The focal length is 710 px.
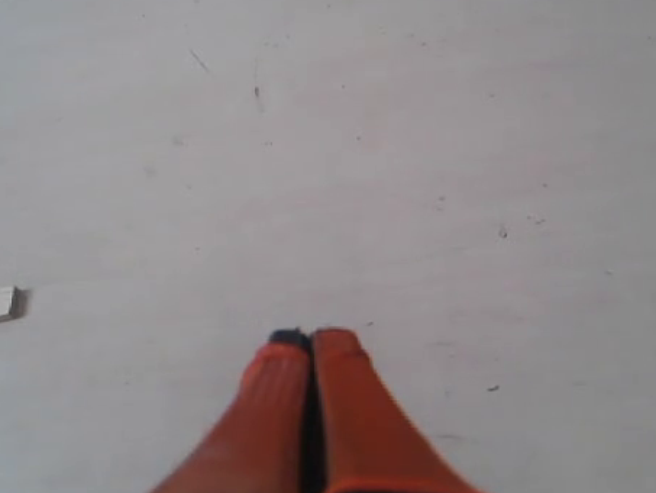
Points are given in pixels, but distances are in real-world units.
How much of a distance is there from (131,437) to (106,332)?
60mm

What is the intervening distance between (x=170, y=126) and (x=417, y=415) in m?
0.241

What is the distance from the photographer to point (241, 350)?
0.351m

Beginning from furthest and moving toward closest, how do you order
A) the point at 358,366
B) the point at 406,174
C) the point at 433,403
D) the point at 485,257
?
1. the point at 406,174
2. the point at 485,257
3. the point at 433,403
4. the point at 358,366

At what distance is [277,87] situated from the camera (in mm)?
445

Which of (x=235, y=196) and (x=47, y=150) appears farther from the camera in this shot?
(x=47, y=150)

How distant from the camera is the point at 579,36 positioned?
41.3cm

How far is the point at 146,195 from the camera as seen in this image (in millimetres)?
419

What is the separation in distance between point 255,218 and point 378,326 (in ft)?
0.319

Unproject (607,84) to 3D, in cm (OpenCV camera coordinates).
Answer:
(15.3, -8.9, 39.0)

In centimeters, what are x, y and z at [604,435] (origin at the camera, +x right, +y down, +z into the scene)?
(11.0, 7.5, 29.6)

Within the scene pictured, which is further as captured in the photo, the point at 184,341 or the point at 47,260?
the point at 47,260

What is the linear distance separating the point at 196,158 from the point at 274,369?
340mm

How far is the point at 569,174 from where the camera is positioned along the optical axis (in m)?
0.364

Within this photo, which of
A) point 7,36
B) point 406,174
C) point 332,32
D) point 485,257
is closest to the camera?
point 485,257

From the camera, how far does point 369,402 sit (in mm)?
93

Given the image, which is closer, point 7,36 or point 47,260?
point 47,260

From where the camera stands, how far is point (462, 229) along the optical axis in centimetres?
36.0

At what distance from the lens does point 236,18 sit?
1.614 ft

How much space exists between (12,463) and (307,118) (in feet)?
0.782

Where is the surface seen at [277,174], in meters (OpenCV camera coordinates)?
(-0.029, -0.041, 0.406)

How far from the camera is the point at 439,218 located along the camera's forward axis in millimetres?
367
